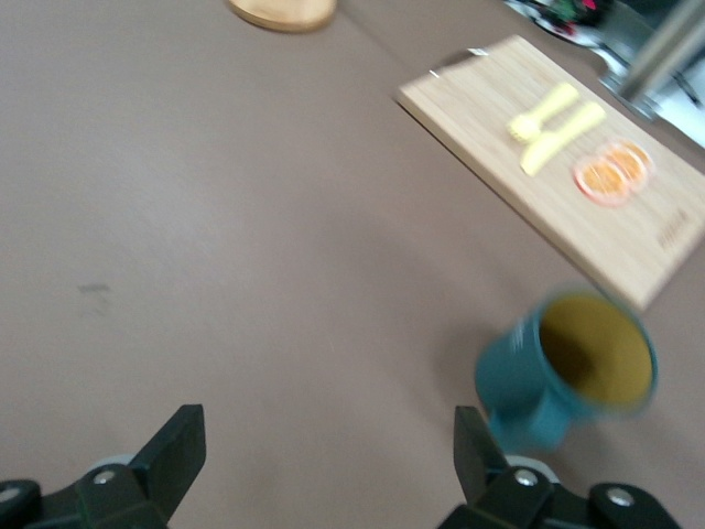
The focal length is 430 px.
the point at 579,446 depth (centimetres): 32.3
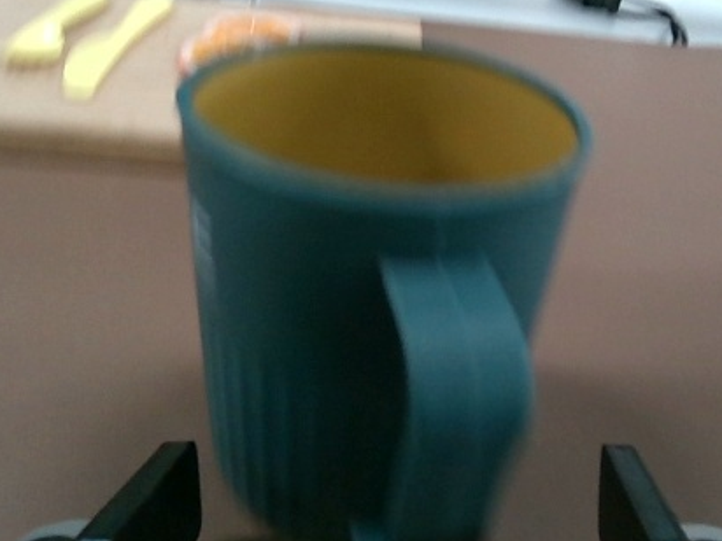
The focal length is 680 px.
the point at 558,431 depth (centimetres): 18.7
